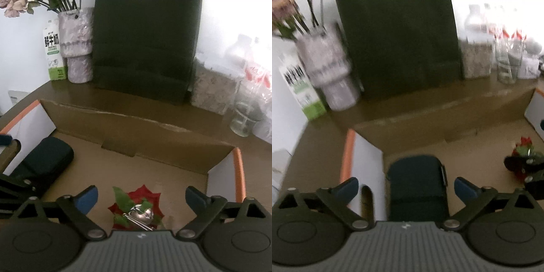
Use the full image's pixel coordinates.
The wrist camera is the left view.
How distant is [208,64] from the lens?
0.908ft

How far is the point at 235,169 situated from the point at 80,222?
165 mm

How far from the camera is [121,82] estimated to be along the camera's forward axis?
39.1 centimetres

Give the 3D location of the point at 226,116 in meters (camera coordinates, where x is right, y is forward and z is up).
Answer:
(0.222, 0.339, 0.054)

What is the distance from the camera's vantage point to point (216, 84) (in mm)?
301

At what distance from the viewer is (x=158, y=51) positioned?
11.96 inches

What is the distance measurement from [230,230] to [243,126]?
1.065 ft

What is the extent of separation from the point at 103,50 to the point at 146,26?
0.425 ft

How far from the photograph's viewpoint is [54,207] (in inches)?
2.87

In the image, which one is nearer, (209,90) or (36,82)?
(209,90)

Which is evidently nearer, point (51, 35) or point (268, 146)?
point (268, 146)

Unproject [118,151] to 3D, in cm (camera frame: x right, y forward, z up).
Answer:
(-2.8, 24.9, -2.5)

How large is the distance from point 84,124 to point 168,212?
0.601 ft

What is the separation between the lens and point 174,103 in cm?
36.9

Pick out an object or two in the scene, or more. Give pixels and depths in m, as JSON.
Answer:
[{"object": "open cardboard box", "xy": [133, 129], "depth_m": 0.214}, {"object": "brown table", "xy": [267, 173], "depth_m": 0.219}, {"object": "milk carton", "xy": [54, 54], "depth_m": 0.426}, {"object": "dark upright panel", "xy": [144, 45], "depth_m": 0.308}]

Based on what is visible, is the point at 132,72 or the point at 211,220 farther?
the point at 132,72

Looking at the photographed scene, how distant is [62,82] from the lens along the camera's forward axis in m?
0.47

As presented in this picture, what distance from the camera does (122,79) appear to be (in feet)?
1.26
